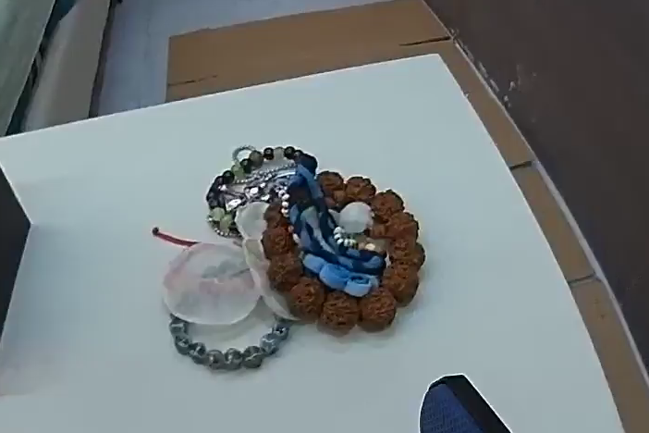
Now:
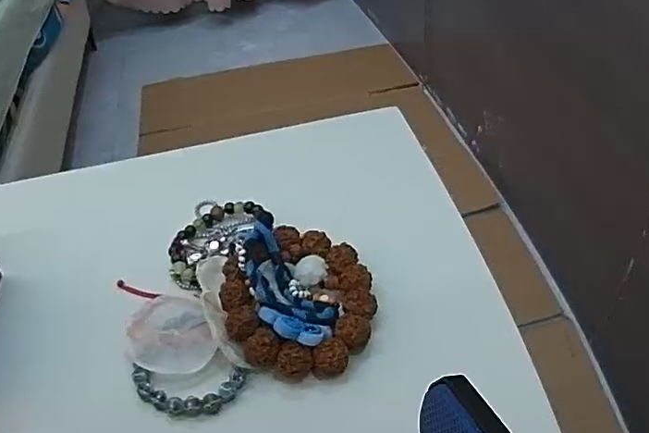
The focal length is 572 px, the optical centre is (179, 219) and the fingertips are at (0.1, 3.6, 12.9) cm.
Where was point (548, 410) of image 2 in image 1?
[602, 370]
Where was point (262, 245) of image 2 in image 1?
[305, 190]
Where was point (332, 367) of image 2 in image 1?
[379, 319]
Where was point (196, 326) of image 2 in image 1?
[237, 274]
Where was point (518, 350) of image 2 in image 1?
[566, 306]
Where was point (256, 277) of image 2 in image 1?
[300, 224]
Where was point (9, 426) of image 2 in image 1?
[38, 380]
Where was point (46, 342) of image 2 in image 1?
[78, 293]
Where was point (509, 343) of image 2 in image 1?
[562, 299]
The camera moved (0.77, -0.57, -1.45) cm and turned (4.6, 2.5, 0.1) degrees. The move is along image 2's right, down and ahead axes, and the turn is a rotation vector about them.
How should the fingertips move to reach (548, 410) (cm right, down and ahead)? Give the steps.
Match in image 1: (602, 370)
Lens distortion: too large to triangulate
Estimated depth: about 21.6 cm
Right of the camera: about 17.3 cm
Down from the camera: about 8.9 cm
From the fingertips = (right, down, depth) - fingertips = (17.3, 8.9, 21.6) - (0.1, 3.6, 12.9) = (17.2, 5.3, 8.7) cm
If I closed now, would that point be between the fingertips? no
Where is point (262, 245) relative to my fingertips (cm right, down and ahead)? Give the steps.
Match in image 1: (305, 190)
Lens distortion: too large to triangulate
Estimated depth: about 30.9 cm
Right of the camera = (x - centre x) * depth / focal length = (262 - 179) * 30.9 / 572 = 4.5 cm
Down from the camera = (y - centre y) * depth / focal length = (245 - 219) * 30.9 / 572 = 1.4 cm
From the fingertips = (right, down, depth) - fingertips = (4.5, 1.4, 30.9) - (0.1, 3.6, 12.9) = (4.4, -2.2, 18.0) cm
If I closed now, would that point be between the fingertips? no
